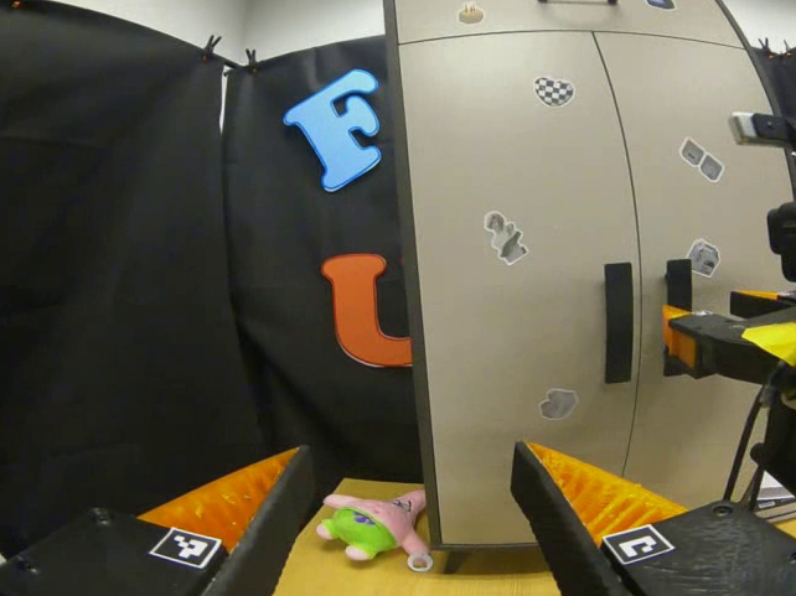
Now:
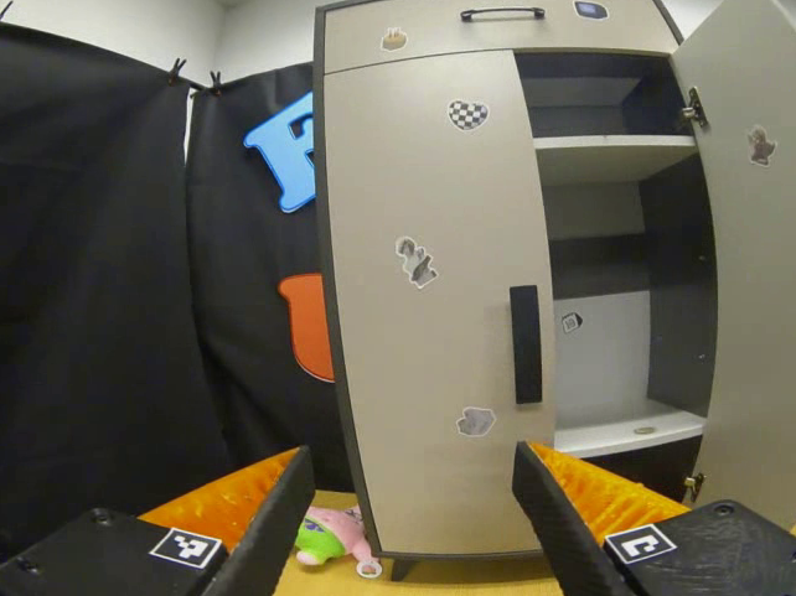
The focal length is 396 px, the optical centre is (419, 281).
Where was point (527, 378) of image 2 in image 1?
[618, 358]
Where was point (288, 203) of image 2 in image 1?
[331, 182]
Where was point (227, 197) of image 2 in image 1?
[266, 176]
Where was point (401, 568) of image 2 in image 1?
[455, 560]
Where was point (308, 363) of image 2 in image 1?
[353, 348]
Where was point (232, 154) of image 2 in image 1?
[271, 132]
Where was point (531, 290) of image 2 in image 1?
[625, 268]
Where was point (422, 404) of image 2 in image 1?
[504, 388]
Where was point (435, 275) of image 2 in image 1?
[525, 252]
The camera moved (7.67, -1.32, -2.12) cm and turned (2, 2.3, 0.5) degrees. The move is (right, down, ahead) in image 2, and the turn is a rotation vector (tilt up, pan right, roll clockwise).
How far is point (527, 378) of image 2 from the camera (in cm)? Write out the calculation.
In image 1: (618, 358)
Lens distortion: too large to triangulate
Estimated depth: about 39.6 cm
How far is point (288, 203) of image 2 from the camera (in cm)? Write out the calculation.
In image 1: (331, 182)
Lens distortion: too large to triangulate
Estimated depth: about 87.4 cm
